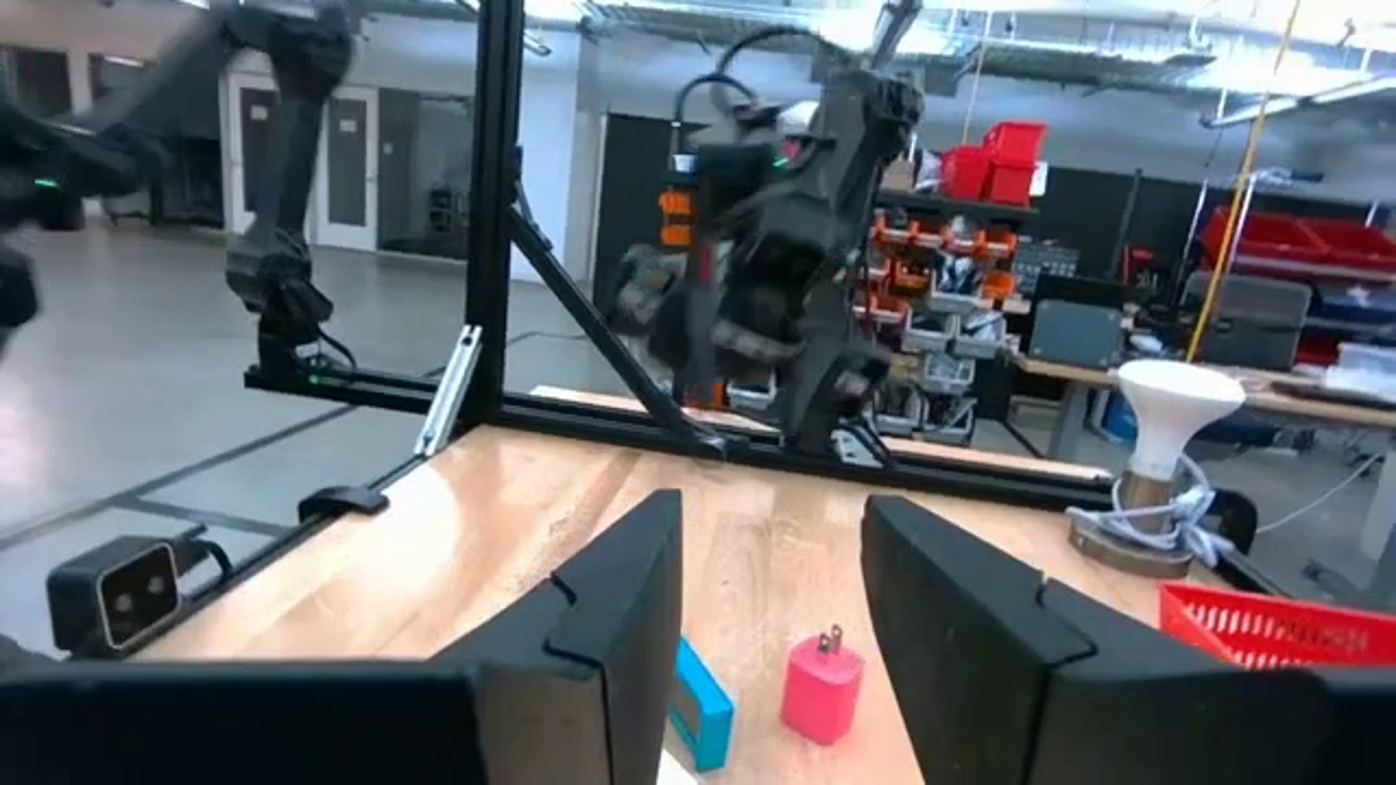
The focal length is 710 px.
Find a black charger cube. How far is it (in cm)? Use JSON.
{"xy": [114, 587], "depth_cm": 35.2}
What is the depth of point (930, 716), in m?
0.080
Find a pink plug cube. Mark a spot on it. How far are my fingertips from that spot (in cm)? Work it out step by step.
Where the fingertips would meet: pixel (768, 519), depth ≈ 10.9 cm
Pink plug cube: pixel (821, 668), depth ≈ 35.8 cm
Forward = object depth - fingertip depth = 35.8 - 10.9 = 24.9 cm
Right of the fingertips ≈ 5.1 cm
Down from the fingertips ≈ 11.8 cm
Distance = √(forward² + right² + down²) = √(24.9² + 5.1² + 11.8²) = 28.0 cm
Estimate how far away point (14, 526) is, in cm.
202.6
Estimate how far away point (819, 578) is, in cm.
53.1
